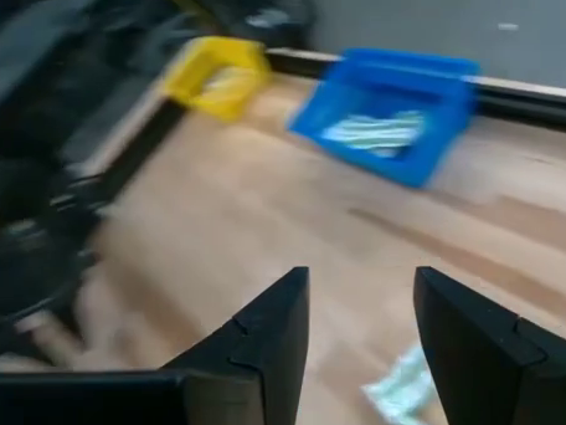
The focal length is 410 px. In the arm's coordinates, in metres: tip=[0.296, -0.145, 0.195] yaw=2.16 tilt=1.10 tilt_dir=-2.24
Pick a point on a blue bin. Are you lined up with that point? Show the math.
Blue bin: pixel (384, 82)
Where the gripper would land, going straight down: (514, 415)
Gap right in the picture ~ -0.039 m
Gap up in the picture ~ 0.317 m
Picture right, in the arm's axes = (cos(yaw), sin(yaw)) = (cos(2.16), sin(2.16)) = (-0.556, 0.831)
Picture up, in the arm's axes = (-sin(yaw), cos(yaw)) = (-0.831, -0.556)
Move = gap right * picture right + gap up * picture up = -0.039 * (-0.556, 0.831) + 0.317 * (-0.831, -0.556) = (-0.242, -0.209) m
Goal = tip + move = (0.296, -0.145) + (-0.242, -0.209) = (0.054, -0.354) m
Length of the move = sqrt((-0.242)**2 + (-0.209)**2) = 0.320 m
Lined up (within 0.02 m)? 0.320 >= 0.02, so no
